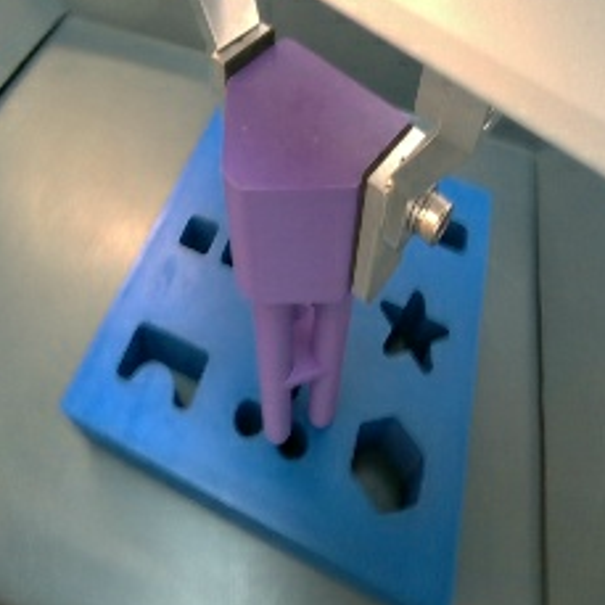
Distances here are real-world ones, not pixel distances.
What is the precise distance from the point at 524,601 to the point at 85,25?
1.909 ft

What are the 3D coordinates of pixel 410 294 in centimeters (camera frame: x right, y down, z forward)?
(7.2, -0.4, 28.0)

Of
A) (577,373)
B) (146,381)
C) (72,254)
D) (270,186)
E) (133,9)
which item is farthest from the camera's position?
(133,9)

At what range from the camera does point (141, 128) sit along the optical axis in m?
0.401

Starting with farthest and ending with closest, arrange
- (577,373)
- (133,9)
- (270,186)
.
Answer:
(133,9) → (577,373) → (270,186)

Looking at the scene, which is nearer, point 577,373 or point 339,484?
point 339,484

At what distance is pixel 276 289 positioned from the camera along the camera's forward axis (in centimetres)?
13.5

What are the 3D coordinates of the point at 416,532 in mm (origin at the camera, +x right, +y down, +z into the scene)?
(60, 91, 219)

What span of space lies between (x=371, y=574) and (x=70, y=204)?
32.9 cm

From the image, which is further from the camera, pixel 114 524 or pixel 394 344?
pixel 394 344

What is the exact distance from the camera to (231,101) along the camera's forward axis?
12.7 cm

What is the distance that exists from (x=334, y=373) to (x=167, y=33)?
393 mm

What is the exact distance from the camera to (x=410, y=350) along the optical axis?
0.987 ft

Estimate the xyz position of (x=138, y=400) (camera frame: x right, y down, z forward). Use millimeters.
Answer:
(-96, 43, 237)

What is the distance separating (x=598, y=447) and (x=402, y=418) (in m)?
0.129

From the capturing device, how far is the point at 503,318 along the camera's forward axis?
0.337m

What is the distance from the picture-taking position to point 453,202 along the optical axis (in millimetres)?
315

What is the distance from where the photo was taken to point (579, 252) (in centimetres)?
32.7

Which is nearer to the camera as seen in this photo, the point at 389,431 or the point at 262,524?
the point at 262,524

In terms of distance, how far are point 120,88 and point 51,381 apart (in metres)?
0.251

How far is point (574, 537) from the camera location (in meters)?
0.254

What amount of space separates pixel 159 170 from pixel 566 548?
379 millimetres

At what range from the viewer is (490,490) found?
0.281m
